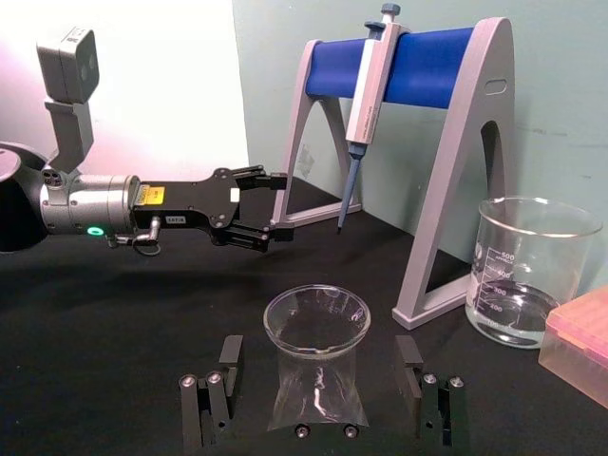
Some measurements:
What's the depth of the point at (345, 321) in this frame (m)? 0.161
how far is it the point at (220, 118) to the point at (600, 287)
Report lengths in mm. 951
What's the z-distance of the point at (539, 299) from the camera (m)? 0.317
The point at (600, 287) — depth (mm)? 330
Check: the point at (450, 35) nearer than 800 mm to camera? yes
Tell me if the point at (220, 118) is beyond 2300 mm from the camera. no
